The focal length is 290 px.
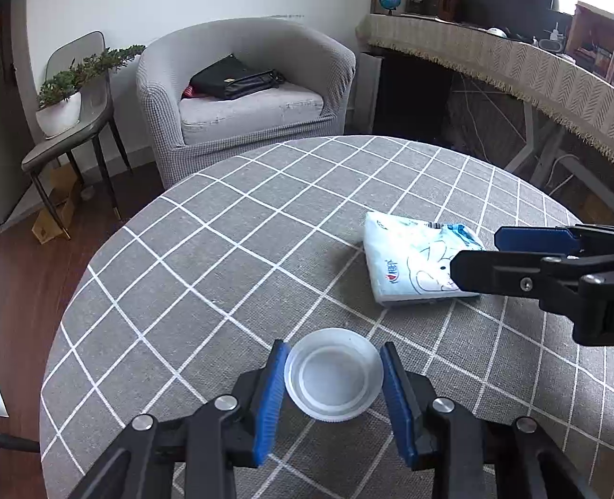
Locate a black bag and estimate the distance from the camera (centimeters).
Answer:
[234,78], 93.0 centimeters

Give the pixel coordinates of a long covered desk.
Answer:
(501, 61)

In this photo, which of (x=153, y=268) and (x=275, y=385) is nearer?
(x=275, y=385)

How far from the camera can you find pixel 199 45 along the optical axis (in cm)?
96.2

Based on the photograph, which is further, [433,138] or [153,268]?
[433,138]

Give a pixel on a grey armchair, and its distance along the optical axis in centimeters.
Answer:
[246, 99], 88.5 centimeters

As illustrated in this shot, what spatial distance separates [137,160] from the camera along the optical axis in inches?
51.80

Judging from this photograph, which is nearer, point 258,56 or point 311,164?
point 311,164

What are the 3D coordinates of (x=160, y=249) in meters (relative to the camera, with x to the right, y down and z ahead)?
(-0.096, -0.001, 0.174)

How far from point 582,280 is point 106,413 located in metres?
0.202

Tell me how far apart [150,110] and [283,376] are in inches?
32.62

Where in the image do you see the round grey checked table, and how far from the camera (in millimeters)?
[222, 265], 168 millimeters

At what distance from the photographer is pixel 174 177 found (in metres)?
0.853

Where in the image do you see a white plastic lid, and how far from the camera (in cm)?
(334,380), 10.5 cm

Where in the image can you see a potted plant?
(64, 104)

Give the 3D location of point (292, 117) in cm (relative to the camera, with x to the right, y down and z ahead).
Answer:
(-5.6, -43.7, 89.1)

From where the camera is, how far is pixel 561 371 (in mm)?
108

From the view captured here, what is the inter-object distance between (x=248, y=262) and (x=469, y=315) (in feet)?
0.428

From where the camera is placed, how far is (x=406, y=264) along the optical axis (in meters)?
0.141

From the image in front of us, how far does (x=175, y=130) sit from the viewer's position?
74.9 centimetres

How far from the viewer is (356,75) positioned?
133.2cm

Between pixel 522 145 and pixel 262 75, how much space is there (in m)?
1.134

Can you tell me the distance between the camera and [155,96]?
2.086 ft
